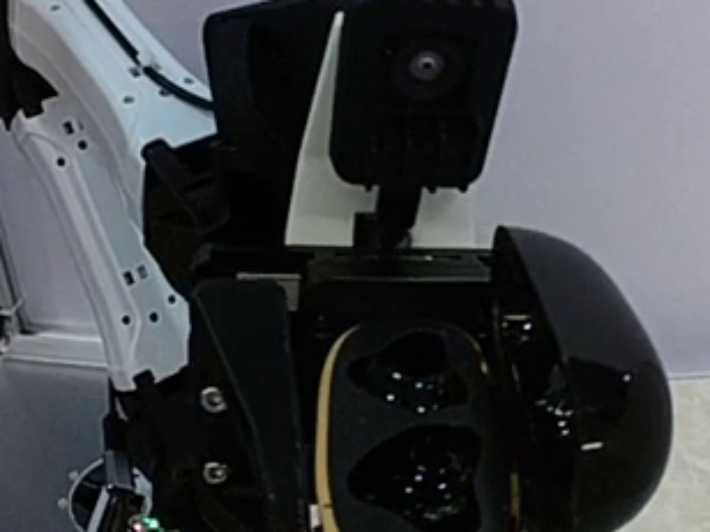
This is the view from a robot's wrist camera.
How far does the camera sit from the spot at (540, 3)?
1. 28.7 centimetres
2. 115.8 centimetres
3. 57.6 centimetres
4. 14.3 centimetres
3
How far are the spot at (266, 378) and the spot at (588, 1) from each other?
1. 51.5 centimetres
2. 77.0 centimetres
1
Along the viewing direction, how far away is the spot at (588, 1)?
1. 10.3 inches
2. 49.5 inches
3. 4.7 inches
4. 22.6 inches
4
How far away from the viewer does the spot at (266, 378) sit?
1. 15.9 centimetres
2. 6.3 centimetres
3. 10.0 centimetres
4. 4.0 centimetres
1
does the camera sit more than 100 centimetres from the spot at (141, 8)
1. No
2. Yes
1
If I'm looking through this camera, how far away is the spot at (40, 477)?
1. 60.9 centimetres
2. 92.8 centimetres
1
